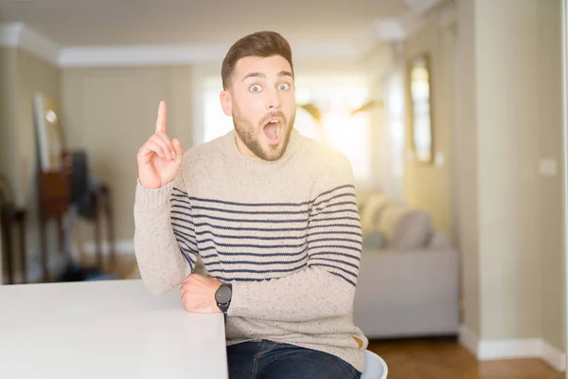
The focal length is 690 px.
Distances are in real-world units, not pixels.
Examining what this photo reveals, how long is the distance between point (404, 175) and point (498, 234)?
2776mm

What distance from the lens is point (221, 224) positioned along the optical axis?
1601 mm

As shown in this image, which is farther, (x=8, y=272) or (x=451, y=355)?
(x=8, y=272)

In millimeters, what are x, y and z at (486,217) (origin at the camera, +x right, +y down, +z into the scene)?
(1071, 148, 3668)

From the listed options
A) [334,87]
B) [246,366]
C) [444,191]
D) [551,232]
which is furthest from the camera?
[334,87]

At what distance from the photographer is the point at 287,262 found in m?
1.58

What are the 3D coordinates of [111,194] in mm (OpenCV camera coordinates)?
(-2038, 61, 8164)

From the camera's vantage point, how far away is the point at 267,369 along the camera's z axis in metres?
1.52

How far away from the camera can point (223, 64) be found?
1.62 meters

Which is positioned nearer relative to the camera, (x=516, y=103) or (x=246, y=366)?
(x=246, y=366)

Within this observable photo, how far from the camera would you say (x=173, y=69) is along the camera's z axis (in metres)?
8.02

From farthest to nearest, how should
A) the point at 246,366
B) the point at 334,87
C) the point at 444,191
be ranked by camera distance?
the point at 334,87 → the point at 444,191 → the point at 246,366

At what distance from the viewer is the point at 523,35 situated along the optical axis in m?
3.60

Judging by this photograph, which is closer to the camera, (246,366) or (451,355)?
(246,366)

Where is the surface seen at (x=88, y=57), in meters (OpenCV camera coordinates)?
(-2.22, -1.50, 7.87)

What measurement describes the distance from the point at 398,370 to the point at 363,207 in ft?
8.82

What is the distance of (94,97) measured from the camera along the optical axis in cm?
805

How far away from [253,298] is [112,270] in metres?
5.74

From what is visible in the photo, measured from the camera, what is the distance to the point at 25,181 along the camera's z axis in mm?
6602

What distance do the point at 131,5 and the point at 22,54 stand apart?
1692 mm

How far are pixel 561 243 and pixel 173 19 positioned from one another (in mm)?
3953

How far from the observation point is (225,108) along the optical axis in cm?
164

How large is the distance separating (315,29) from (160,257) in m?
5.45
